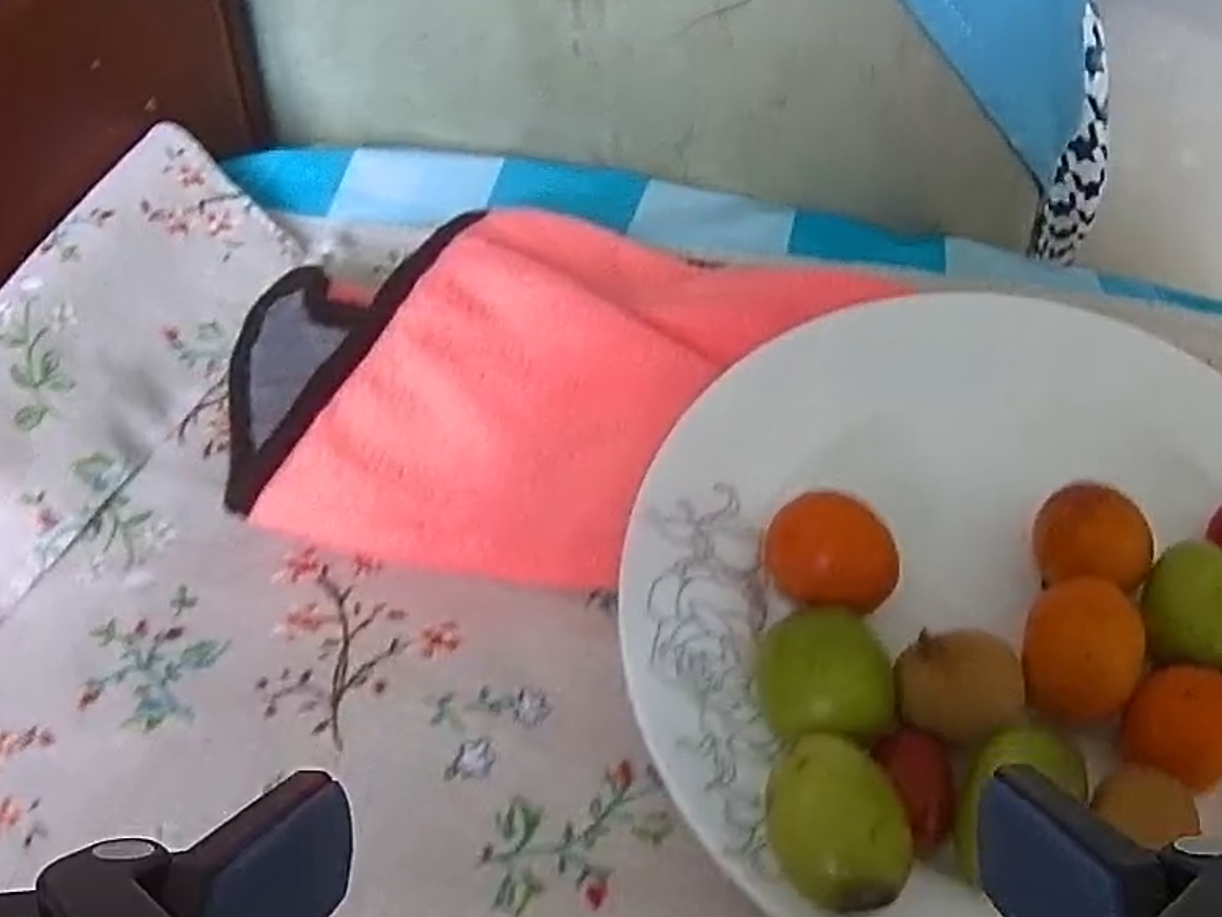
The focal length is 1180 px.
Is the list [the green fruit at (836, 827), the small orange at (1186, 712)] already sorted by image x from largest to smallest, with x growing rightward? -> No.
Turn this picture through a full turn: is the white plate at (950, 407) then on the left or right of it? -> Right.
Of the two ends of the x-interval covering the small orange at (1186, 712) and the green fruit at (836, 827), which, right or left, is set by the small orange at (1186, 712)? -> Right.
